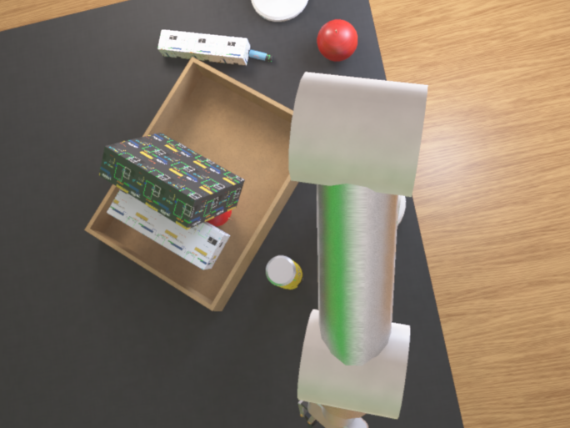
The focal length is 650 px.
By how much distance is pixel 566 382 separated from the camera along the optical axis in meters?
1.736

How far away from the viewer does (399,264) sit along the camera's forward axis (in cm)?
123.1

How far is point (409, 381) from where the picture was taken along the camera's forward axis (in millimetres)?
1195

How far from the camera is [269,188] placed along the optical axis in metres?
1.285

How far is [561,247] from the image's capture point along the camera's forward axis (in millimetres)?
1792

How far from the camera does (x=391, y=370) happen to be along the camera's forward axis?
684mm

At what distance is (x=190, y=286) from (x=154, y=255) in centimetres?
9.8

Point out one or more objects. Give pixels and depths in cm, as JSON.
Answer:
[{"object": "box", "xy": [168, 234], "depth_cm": 118.0}, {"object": "battery", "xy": [261, 56], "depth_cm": 132.1}]

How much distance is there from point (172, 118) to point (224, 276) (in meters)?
0.343

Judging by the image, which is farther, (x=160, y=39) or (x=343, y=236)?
(x=160, y=39)

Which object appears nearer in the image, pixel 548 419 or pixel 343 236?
pixel 343 236

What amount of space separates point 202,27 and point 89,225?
1.571ft

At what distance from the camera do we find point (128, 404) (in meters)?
1.257

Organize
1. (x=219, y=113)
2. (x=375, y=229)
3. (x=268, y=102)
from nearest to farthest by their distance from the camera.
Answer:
(x=375, y=229) → (x=268, y=102) → (x=219, y=113)

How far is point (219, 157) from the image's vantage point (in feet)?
4.296

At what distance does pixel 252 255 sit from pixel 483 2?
46.58 inches

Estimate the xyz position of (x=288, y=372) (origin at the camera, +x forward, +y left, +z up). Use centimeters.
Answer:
(122.6, -0.7, -29.9)

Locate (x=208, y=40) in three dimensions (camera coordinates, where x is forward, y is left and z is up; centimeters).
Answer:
(131.5, 15.6, 35.6)
